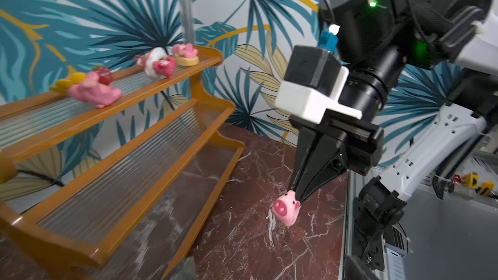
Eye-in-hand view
how far to the piglet @ (285, 209) from the fingertips
Round it.
Answer: 4 in
